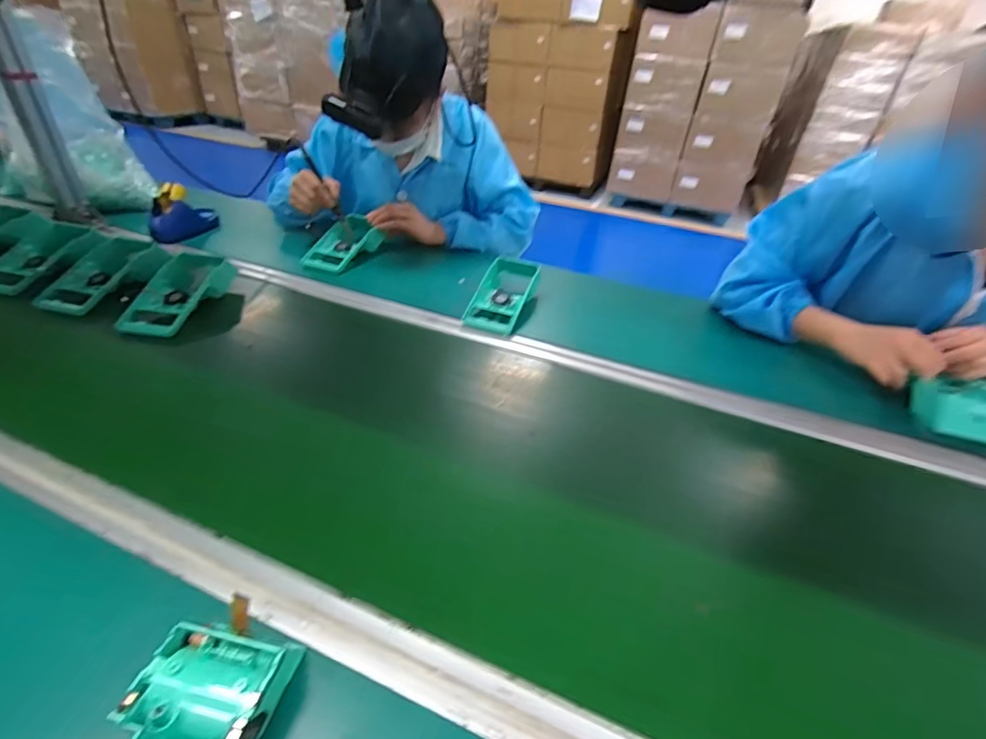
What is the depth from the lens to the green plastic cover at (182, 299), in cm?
71.0
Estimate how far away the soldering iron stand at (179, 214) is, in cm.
92.5
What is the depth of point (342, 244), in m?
0.87
